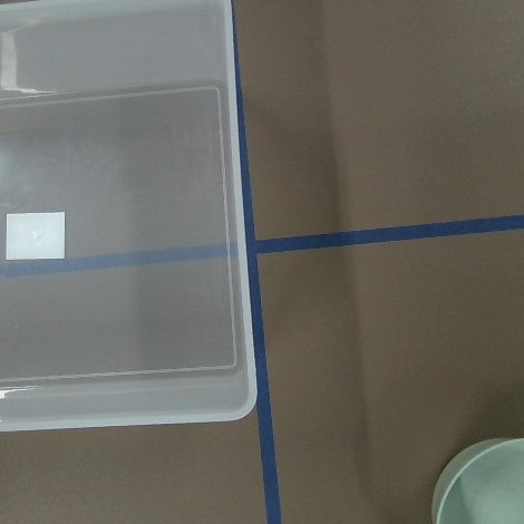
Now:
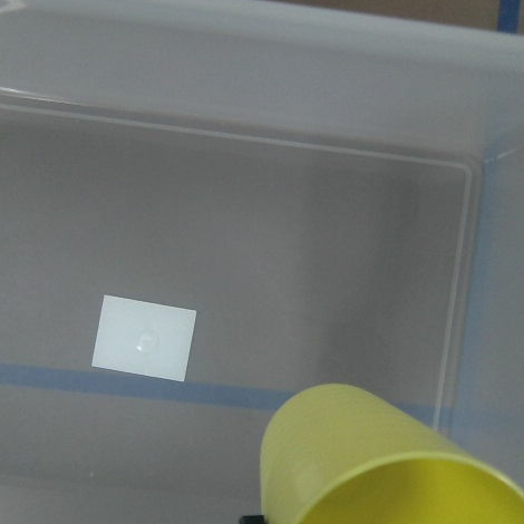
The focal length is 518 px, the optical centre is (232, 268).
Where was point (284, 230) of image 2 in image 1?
[110, 151]
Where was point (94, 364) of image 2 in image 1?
[7, 258]
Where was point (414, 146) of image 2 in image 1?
[180, 83]
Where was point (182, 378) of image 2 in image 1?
[62, 256]
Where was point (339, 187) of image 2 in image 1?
[139, 118]
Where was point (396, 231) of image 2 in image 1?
[179, 137]
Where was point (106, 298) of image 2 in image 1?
[8, 215]
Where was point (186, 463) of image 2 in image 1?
[74, 310]
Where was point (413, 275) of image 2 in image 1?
[195, 162]
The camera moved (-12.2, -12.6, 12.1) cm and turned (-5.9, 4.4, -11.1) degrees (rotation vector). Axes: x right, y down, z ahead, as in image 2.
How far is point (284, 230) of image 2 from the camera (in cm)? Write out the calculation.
In image 1: (110, 151)
Lens distortion: small
Without the rotation = (110, 151) rotated by (5.9, -4.4, 11.1) degrees = (94, 64)
Disparity in x = 94 - 284 = -190 px
Pixels from centre = 94 - 232 = -138 px
Depth = (focal length * move right - pixels from centre * move ahead) / disparity = (518 * (-12.2) - (-138) * 12.1) / (-190) = (-6319.6 - (-1669.8)) / (-190) = -4649.8 / (-190) = 24.5 cm
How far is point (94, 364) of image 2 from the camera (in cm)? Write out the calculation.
In image 1: (7, 258)
Lens distortion: small
Without the rotation = (7, 258) rotated by (5.9, -4.4, 11.1) degrees = (-33, 154)
Disparity in y = 154 - 364 = -210 px
Pixels from centre = 154 - 268 = -114 px
Depth = (focal length * move down - pixels from centre * move ahead) / disparity = (518 * (-12.6) - (-114) * 12.1) / (-210) = (-6526.8 - (-1379.4)) / (-210) = -5147.4 / (-210) = 24.5 cm
